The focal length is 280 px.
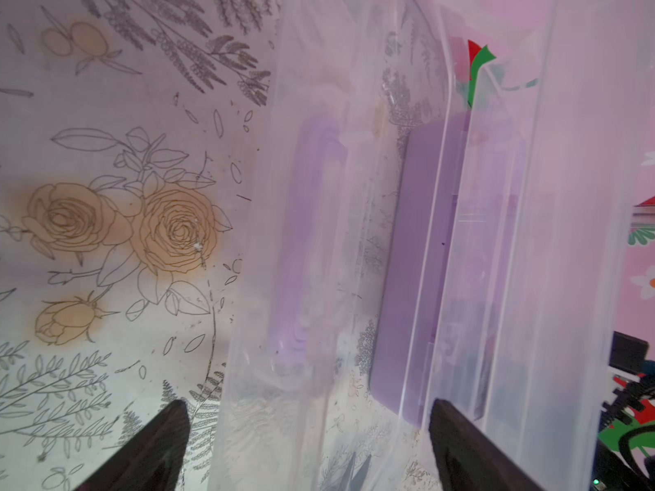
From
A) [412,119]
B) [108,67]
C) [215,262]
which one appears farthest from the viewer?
[412,119]

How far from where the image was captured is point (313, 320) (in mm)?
207

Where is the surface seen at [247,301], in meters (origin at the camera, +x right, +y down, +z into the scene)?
(-0.050, 0.033, 0.166)

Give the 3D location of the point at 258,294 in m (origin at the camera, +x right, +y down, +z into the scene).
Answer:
(-0.044, 0.030, 0.171)

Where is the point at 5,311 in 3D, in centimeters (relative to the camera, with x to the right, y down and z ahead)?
(-12.2, 2.3, 9.5)

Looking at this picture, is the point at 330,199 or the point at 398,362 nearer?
the point at 330,199

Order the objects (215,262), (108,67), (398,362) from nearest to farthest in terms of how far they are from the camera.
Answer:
(108,67) → (215,262) → (398,362)

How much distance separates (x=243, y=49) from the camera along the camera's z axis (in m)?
0.154

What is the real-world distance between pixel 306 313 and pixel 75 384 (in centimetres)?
13.1

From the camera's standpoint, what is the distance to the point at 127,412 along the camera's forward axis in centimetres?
12.5

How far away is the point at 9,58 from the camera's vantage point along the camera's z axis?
93 mm

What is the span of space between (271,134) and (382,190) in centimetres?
11.9

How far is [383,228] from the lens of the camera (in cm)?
26.0

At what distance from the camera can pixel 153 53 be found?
12.4 cm

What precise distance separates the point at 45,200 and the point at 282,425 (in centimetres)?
18.4

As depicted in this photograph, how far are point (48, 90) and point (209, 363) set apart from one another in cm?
13.5

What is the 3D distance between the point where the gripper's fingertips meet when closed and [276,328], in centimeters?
9.6

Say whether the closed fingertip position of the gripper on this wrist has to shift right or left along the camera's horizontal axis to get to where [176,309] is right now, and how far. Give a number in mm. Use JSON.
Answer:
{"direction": "left", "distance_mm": 72}

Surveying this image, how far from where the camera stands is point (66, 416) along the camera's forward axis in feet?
0.356

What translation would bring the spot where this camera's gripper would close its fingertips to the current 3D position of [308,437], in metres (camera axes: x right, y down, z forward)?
(-0.009, 0.088, 0.121)

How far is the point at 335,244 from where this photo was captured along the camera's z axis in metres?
0.216

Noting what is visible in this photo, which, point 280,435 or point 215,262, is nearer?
point 215,262

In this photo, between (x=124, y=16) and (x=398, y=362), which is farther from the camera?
(x=398, y=362)

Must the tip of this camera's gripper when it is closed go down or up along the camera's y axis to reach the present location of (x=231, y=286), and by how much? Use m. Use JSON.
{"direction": "up", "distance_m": 0.032}

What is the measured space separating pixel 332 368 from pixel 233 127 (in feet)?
0.599

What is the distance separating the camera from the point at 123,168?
118mm

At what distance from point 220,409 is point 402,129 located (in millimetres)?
259
